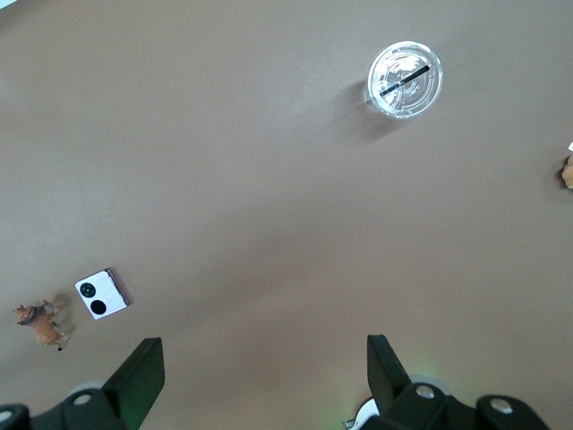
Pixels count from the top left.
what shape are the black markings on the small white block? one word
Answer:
circles
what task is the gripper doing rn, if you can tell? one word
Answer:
unclear
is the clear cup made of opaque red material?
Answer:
no, it's see-through and colorless
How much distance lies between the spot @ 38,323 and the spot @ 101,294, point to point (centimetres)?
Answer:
14.5
